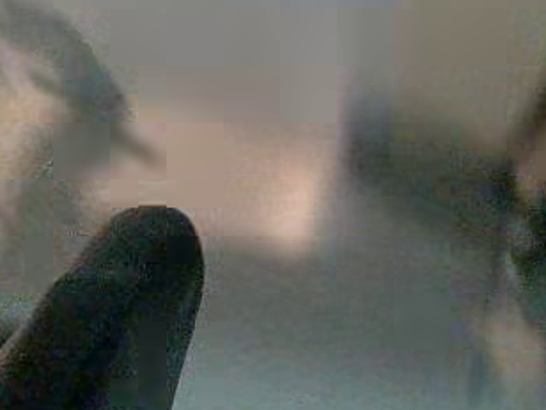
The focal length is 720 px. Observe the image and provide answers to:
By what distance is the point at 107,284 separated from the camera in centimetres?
7.8

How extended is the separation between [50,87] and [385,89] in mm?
368

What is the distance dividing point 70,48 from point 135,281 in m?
0.577

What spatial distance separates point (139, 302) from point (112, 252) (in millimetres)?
11

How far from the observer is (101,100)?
2.308 feet

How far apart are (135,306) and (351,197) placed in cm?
59.7

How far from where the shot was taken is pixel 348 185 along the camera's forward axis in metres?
0.668

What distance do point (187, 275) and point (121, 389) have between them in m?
0.026

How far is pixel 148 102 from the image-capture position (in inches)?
27.32

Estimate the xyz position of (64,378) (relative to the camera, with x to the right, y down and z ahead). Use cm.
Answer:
(-1.8, 1.5, 6.6)

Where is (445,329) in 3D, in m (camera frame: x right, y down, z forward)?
(0.158, 0.113, 0.639)

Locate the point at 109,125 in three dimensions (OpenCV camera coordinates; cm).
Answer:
(-15.4, -7.6, 69.6)

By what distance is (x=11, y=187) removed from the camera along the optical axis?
2.282ft

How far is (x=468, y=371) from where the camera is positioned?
630 millimetres

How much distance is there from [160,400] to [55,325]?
1.9 cm

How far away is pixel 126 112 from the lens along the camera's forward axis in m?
0.697

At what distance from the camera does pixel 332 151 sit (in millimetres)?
672

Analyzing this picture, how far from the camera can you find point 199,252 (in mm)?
103
